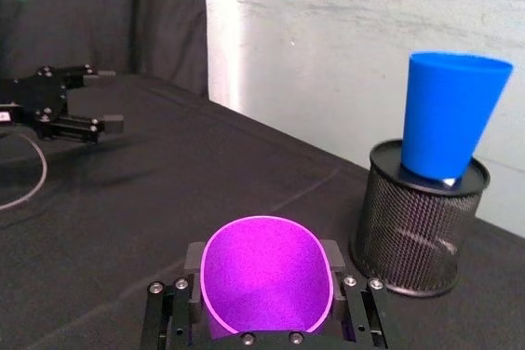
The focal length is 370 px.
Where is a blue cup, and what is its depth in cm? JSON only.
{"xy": [454, 89], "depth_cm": 23.0}
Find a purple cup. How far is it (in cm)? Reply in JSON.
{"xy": [266, 275], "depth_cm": 16.7}
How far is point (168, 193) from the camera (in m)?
0.41
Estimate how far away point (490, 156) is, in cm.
59.9
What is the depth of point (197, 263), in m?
0.15
